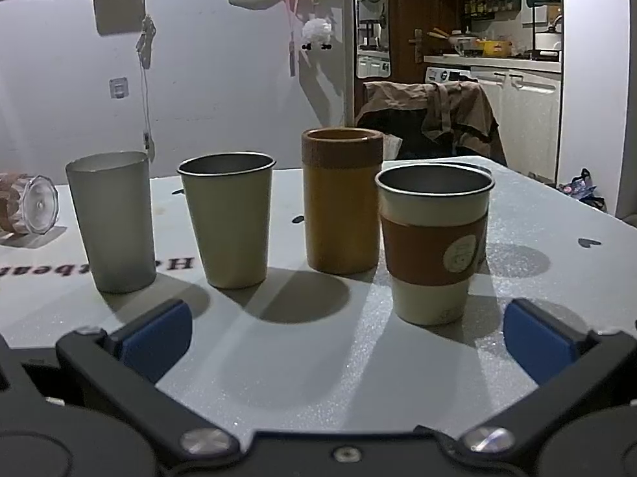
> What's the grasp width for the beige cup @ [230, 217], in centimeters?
6.4 centimeters
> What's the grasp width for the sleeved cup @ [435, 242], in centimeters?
7.0 centimeters
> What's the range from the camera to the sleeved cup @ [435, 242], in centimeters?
30.4 centimeters
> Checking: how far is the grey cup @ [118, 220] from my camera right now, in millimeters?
355 millimeters
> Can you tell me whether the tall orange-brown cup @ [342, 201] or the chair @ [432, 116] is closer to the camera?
The tall orange-brown cup
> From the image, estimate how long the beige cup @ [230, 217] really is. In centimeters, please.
11.8 centimeters
